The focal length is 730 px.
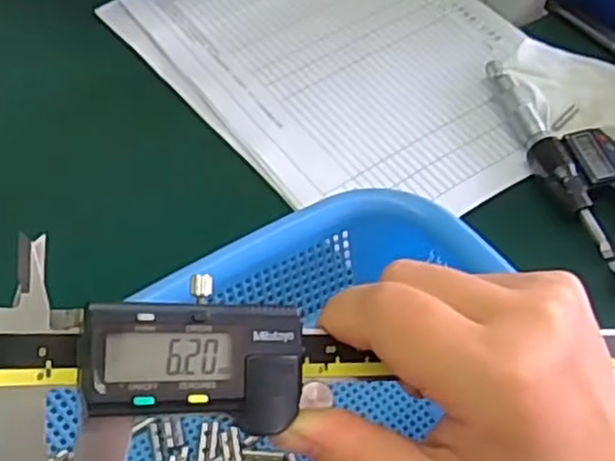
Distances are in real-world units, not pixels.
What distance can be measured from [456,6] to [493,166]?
0.148m

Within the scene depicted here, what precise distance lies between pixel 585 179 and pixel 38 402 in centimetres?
33.8

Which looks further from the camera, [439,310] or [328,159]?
[328,159]

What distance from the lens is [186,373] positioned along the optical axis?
0.192m

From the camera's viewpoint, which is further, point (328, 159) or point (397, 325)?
point (328, 159)

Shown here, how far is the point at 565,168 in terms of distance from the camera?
425 millimetres

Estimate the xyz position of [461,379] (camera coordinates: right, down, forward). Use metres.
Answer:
(0.041, 0.040, 0.192)

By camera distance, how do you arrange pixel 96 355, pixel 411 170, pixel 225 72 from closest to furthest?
pixel 96 355 < pixel 411 170 < pixel 225 72

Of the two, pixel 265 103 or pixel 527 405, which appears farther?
pixel 265 103

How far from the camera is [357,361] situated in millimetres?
217

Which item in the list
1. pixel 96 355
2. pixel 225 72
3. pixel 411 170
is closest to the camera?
pixel 96 355

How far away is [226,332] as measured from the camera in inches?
7.79

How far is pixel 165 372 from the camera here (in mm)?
190

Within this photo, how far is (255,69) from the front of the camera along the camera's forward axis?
0.501 m

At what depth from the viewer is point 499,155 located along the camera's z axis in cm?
45.2

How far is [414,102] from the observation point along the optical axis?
0.483 metres

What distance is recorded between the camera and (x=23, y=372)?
0.181 metres

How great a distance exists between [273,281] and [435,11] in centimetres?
27.4

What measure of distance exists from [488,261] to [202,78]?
0.252 meters

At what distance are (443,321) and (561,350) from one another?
0.034 m

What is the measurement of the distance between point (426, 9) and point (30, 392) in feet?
1.411

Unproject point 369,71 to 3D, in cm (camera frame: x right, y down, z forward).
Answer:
(4.2, -10.7, 49.8)

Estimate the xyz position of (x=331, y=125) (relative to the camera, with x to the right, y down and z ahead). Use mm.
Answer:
(16, -67, 473)
